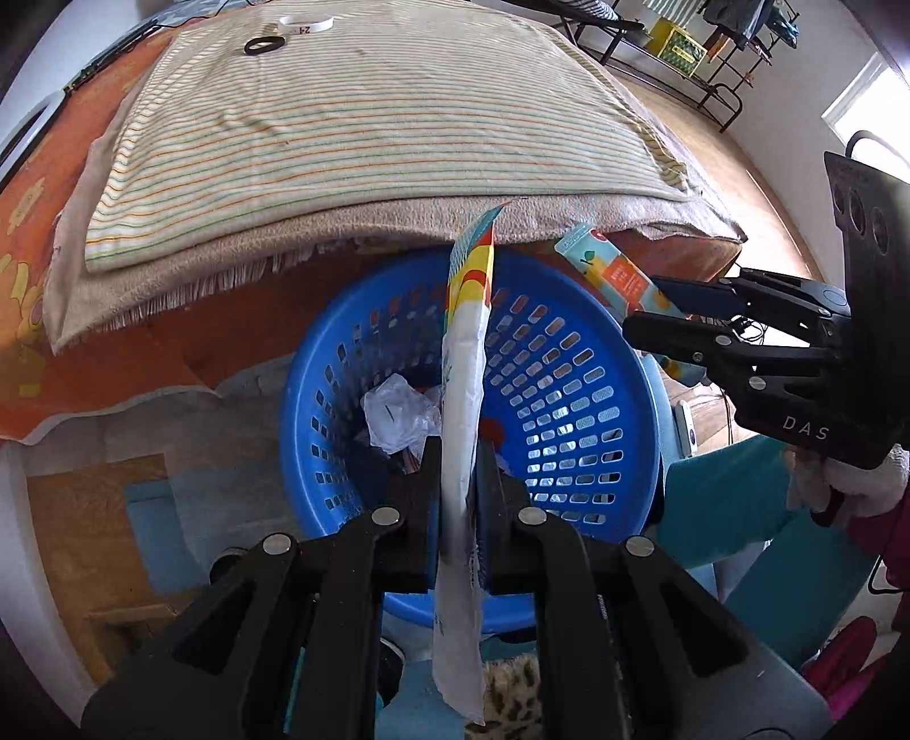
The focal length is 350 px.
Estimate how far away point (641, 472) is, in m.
0.216
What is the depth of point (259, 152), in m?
0.151
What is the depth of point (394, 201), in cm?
16.0
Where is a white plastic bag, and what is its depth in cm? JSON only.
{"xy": [402, 417], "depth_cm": 33.4}
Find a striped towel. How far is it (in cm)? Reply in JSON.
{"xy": [415, 98], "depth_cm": 19.6}
